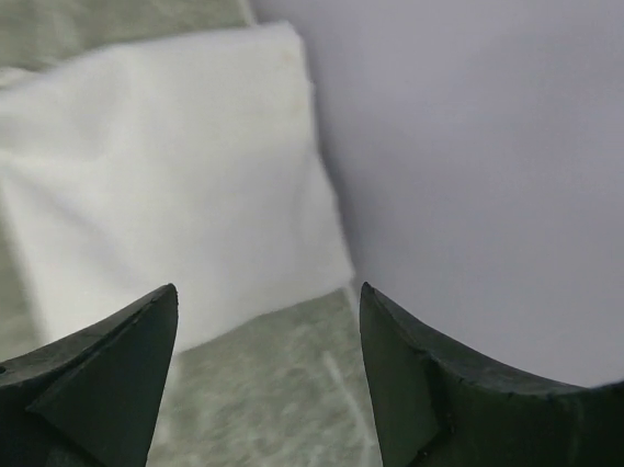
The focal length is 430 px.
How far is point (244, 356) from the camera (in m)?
0.329
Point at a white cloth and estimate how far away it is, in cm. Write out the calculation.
Position in the image: (149, 163)
Edge pixels: (14, 245), (314, 136)
Size in the image = sqrt((314 - 14)^2 + (245 - 136)^2) = 319 px
True size ≈ 21.4 cm
Depth = focal length * true size / size in the image = 430 * 21.4 / 319 = 28.8 cm
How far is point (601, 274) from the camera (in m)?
0.206
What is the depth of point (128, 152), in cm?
27.4
